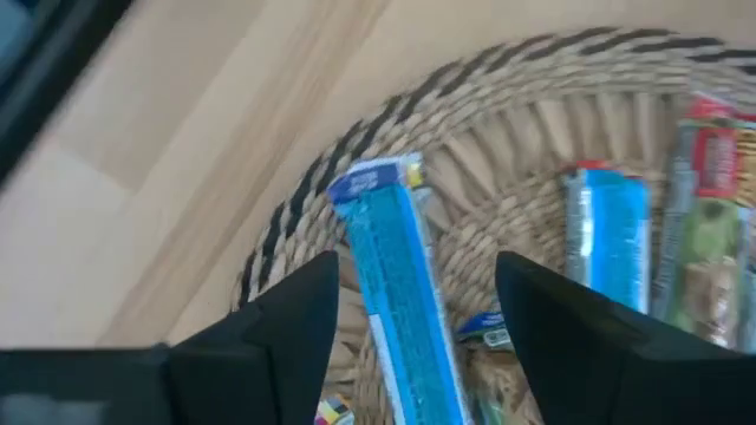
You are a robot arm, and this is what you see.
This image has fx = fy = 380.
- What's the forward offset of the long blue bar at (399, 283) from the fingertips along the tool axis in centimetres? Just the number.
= 2.1
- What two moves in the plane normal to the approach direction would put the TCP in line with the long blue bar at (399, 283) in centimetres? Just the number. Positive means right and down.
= [-0.3, 1.6]
